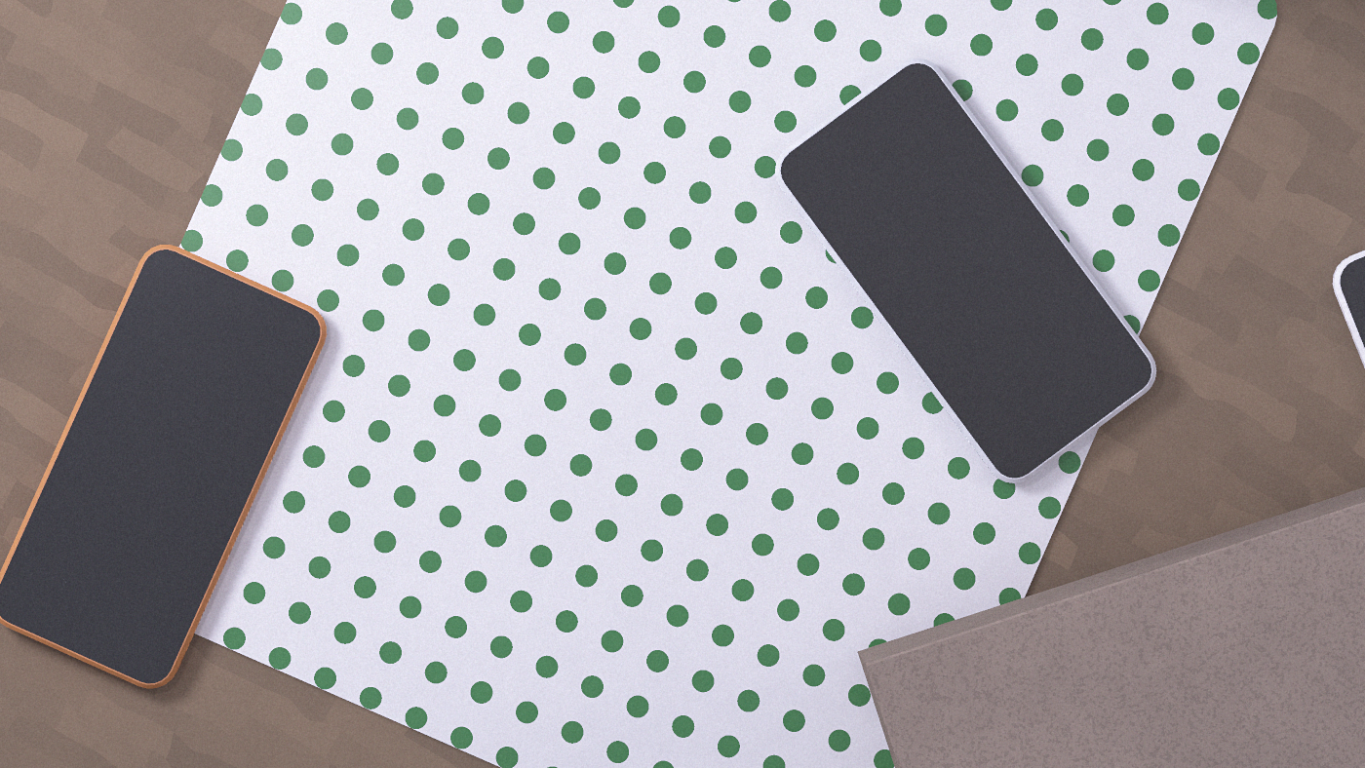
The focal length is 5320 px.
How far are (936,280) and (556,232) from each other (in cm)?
14.5

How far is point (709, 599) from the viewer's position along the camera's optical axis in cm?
201.0

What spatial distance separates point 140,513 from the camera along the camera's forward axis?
200.2 cm

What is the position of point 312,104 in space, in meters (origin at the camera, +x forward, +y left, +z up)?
(2.010, 0.140, 0.106)

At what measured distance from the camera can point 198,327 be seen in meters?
2.00

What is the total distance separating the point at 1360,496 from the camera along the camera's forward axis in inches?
77.14

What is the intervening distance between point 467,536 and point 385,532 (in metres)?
0.03

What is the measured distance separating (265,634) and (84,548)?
76mm

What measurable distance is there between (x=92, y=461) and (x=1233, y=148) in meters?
0.45

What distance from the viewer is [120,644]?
6.567ft

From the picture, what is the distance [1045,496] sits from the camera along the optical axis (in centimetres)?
201.0

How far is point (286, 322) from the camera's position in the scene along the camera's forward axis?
200.2 centimetres

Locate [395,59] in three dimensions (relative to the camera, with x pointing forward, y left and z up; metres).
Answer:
(2.010, 0.109, 0.123)

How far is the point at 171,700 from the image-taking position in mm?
2011

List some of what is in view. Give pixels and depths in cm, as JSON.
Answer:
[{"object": "phone", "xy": [159, 466], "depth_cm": 200.2}]
